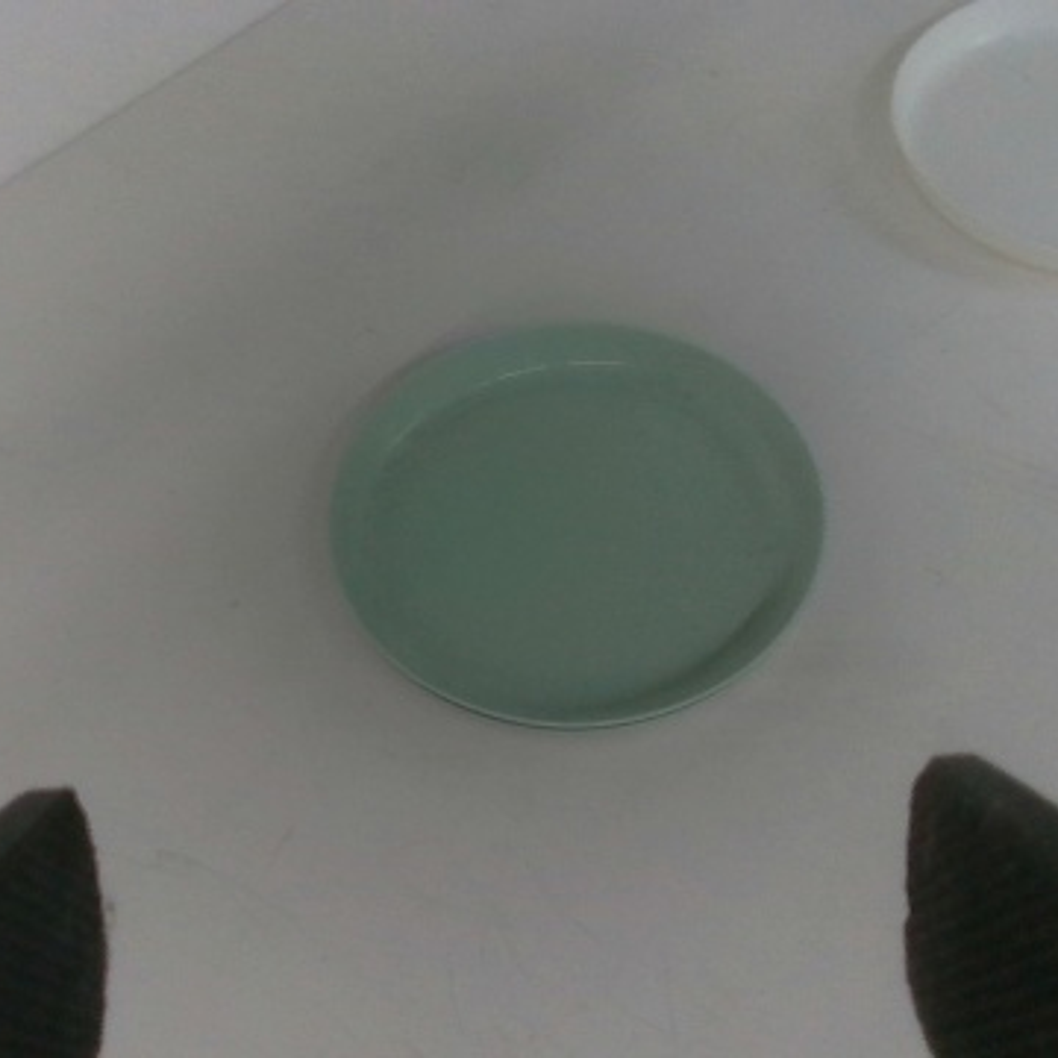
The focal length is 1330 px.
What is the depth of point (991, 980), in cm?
10.3
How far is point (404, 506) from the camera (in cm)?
54.2
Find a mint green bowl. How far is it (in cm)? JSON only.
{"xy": [577, 498], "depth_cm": 53.7}
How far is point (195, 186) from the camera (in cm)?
68.5
